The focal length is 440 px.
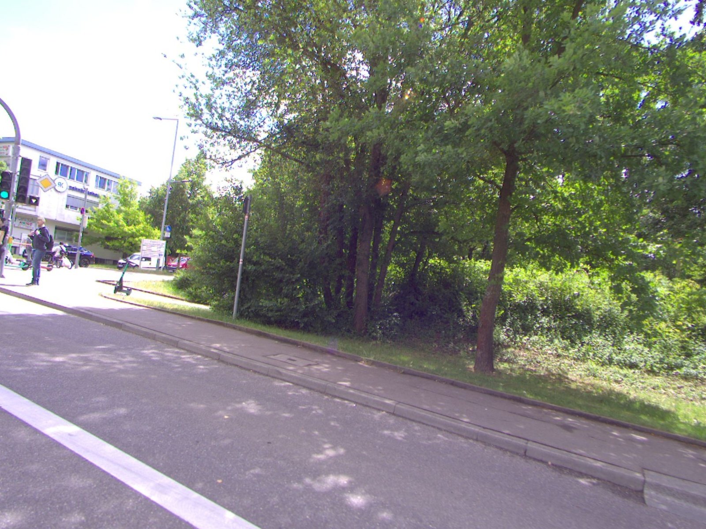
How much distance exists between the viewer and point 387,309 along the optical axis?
40.1ft

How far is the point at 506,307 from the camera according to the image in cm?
1287

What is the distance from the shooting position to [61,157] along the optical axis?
44484 mm

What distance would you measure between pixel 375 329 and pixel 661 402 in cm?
621

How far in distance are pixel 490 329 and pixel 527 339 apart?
3347mm

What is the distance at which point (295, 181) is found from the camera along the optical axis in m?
12.9

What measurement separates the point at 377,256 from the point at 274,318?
3610 mm

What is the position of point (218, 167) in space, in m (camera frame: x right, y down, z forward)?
(-3.84, -2.65, 12.35)

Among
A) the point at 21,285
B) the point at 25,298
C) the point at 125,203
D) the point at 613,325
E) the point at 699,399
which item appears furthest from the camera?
the point at 125,203

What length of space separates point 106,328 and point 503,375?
7.70m

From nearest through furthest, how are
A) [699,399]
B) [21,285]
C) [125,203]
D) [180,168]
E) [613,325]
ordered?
[699,399] → [613,325] → [21,285] → [180,168] → [125,203]

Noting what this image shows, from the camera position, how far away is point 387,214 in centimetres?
1110

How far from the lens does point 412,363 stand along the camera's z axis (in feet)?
26.7

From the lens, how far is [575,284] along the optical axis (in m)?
12.6

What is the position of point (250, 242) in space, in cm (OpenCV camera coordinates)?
(-265, -55, 1124)

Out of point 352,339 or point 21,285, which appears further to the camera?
point 21,285

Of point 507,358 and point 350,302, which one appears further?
point 350,302

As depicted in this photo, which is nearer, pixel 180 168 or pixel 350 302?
pixel 350 302

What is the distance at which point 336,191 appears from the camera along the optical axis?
1061 cm

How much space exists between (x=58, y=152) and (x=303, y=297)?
4554 centimetres

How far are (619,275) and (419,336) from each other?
5405 mm

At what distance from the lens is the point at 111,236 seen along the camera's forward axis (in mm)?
47587

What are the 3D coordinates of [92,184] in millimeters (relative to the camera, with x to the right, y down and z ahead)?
(-29121, -8561, 48129)
